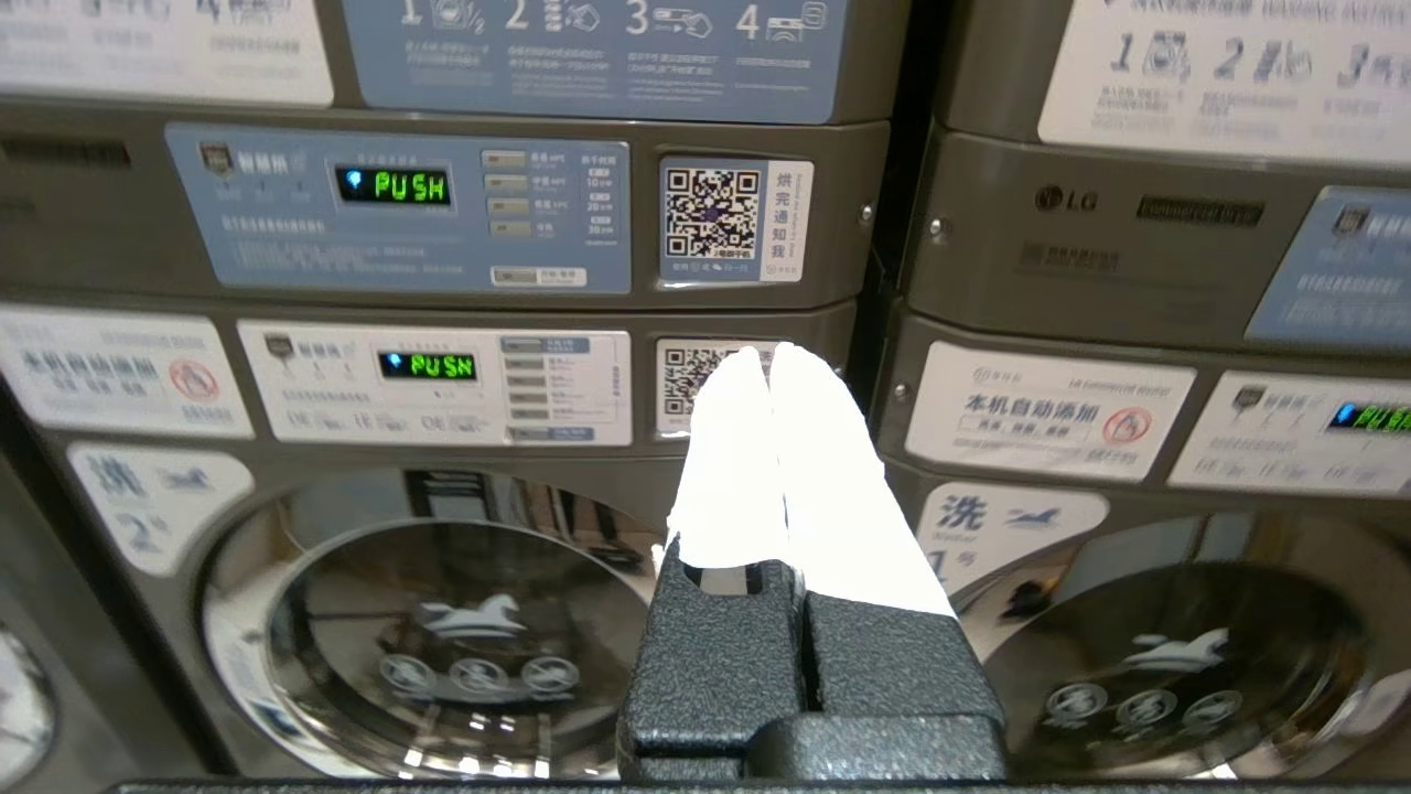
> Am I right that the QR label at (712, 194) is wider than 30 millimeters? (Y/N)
Y.
